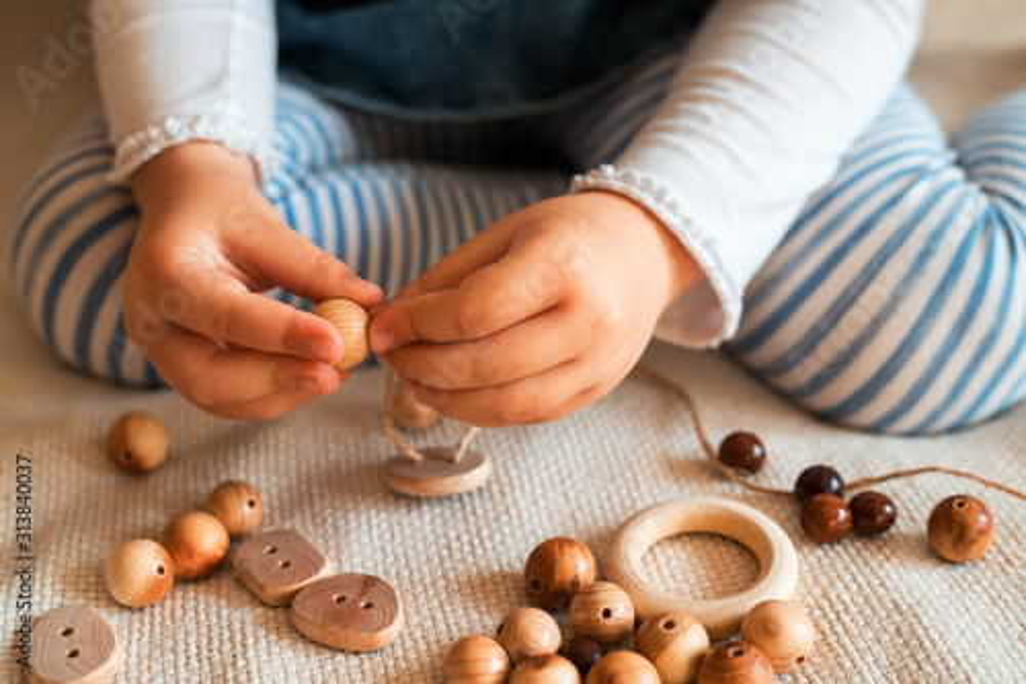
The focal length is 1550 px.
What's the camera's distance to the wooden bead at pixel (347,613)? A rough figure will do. roughly 44 cm
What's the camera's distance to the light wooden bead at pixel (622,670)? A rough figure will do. roughly 41 cm
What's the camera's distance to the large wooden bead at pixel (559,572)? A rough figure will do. roughly 44 cm
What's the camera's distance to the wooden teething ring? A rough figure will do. roughly 47 cm
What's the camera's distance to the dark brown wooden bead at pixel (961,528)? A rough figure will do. roughly 46 cm
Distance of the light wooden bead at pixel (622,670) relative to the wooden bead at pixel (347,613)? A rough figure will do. roughly 8 cm
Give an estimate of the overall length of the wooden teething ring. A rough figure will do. roughly 6 cm
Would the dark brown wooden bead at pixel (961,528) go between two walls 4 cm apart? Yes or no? yes
